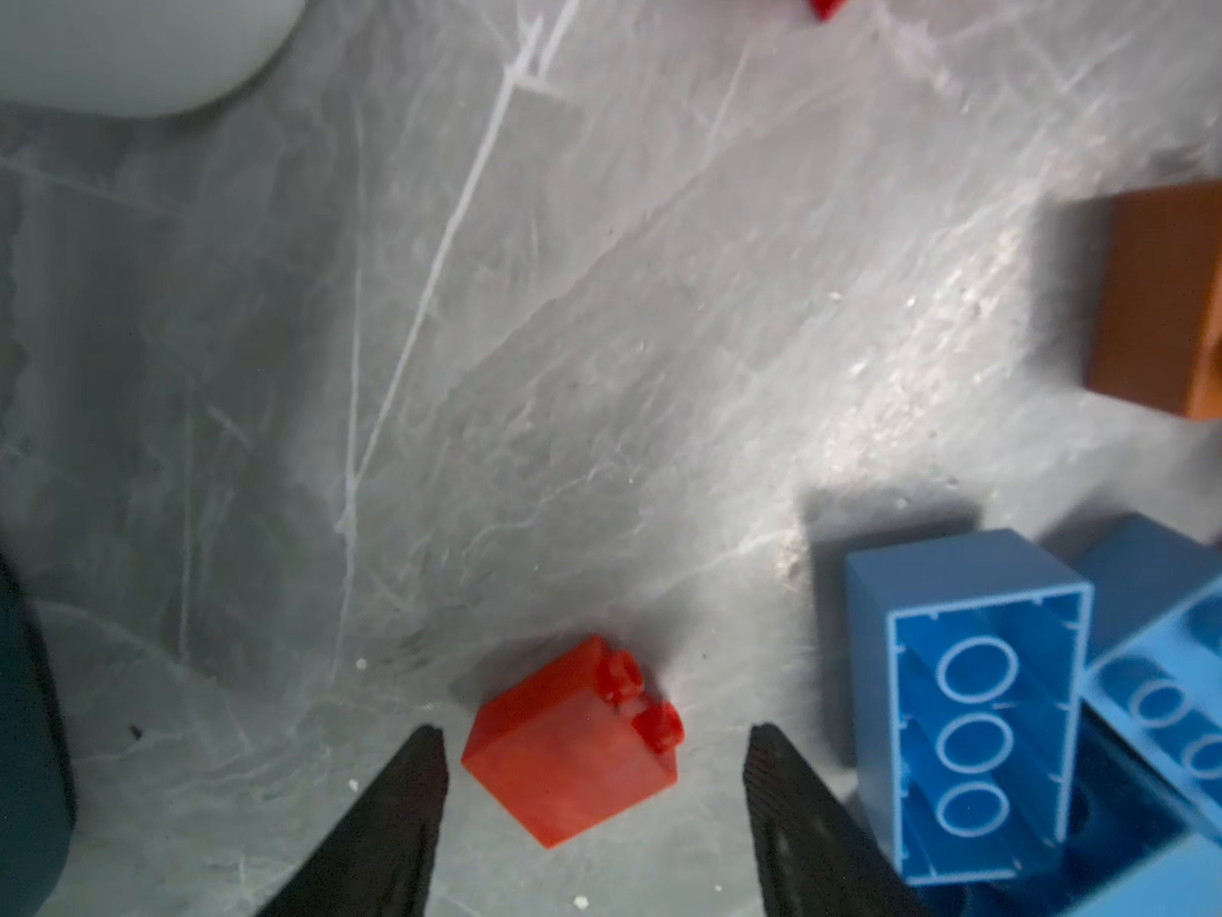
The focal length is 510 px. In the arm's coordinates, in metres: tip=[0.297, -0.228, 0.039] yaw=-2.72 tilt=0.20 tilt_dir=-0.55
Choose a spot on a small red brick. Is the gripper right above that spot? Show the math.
Small red brick: pixel (570, 763)
Spot straight below the gripper: (606, 705)
Gap right in the image ≈ -0.008 m
Gap up in the image ≈ -0.015 m
Image right, in the arm's axes = (cos(yaw), sin(yaw)) = (cos(-2.72), sin(-2.72)) = (-0.912, -0.409)
Image up, in the arm's axes = (-sin(yaw), cos(yaw)) = (0.409, -0.912)
Move = gap right × image right + gap up × image up = -0.008 × (-0.912, -0.409) + (-0.015) × (0.409, -0.912) = (0.001, 0.017) m
New position = tip + move = (0.297, -0.228) + (0.001, 0.017) = (0.298, -0.211) m
Distance to move = √(0.001² + 0.017²) = 0.017 m
Lined up (within 0.02 m)? 0.017 < 0.02, so yes
